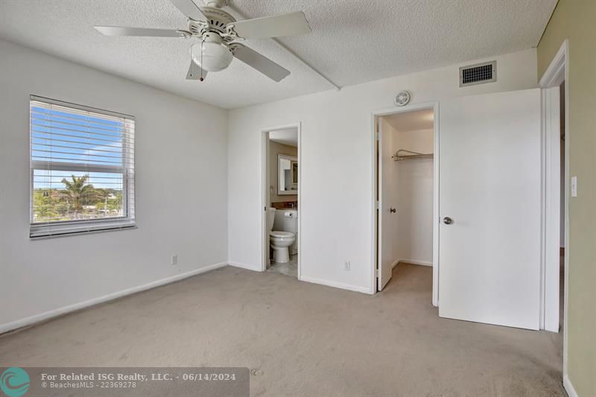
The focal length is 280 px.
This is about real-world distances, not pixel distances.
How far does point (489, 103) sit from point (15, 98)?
160 inches

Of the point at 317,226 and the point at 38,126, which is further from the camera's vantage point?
the point at 317,226

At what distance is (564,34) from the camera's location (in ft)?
5.76

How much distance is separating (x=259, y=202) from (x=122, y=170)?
5.70ft

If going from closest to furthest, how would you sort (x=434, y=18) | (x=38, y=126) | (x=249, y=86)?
(x=434, y=18)
(x=38, y=126)
(x=249, y=86)

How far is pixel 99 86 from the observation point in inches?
115

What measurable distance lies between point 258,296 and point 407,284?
73.0 inches

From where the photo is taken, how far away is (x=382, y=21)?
81.0 inches

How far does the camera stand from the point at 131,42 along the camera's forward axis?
2.36 meters

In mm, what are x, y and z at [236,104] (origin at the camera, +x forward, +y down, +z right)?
(4125, -1377, -901)

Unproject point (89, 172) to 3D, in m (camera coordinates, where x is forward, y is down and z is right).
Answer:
(2.89, -0.27, -2.14)

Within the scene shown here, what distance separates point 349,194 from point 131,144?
2611 mm

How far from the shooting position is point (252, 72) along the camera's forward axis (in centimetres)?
294

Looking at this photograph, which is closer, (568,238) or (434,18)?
(568,238)

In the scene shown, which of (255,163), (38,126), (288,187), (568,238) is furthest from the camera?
(288,187)

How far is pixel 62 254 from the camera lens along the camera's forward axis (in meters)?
2.68

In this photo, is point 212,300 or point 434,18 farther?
point 212,300

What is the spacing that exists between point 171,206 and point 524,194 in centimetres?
377

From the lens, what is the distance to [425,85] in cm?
291

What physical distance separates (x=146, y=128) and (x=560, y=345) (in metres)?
4.43

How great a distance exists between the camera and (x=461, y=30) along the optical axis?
2.18 meters

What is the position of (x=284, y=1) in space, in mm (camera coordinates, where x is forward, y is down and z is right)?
(1867, -1306, -87)

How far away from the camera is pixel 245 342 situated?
2186mm
